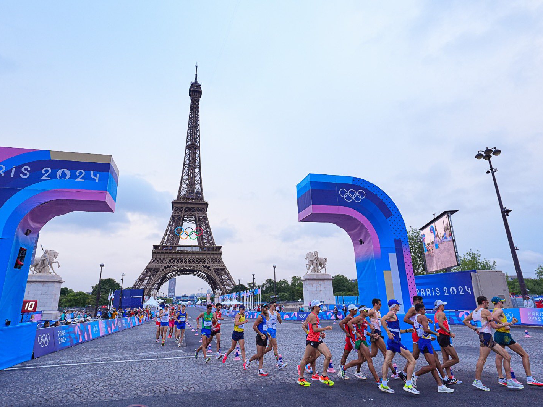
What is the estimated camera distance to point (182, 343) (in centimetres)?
1413

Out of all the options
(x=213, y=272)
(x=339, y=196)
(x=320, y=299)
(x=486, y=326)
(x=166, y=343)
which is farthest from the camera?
(x=213, y=272)

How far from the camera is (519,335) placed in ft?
51.6

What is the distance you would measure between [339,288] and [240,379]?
73133mm

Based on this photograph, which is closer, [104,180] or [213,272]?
[104,180]

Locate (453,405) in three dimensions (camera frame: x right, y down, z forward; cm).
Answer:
(308, 342, 531)

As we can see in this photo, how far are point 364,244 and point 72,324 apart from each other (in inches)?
551

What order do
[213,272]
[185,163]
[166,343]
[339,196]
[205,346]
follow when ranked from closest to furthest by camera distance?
[205,346]
[339,196]
[166,343]
[213,272]
[185,163]

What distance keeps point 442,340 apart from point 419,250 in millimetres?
45060

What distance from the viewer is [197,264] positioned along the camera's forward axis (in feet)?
192

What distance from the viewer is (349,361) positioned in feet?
30.3

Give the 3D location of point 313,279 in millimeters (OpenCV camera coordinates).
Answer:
(3237, 5934, 24111)

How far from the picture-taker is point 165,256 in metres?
57.1

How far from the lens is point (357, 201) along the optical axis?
12045 millimetres

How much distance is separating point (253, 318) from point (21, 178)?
27374 mm

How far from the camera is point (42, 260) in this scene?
23572mm

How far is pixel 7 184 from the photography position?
9236 mm

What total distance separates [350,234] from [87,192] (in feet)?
33.3

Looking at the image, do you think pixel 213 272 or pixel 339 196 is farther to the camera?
pixel 213 272

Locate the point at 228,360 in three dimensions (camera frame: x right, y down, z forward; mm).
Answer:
(-1359, 4930, 9574)

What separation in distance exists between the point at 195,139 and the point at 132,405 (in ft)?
225

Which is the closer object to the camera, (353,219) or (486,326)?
(486,326)

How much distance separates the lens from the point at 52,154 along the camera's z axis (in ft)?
33.4
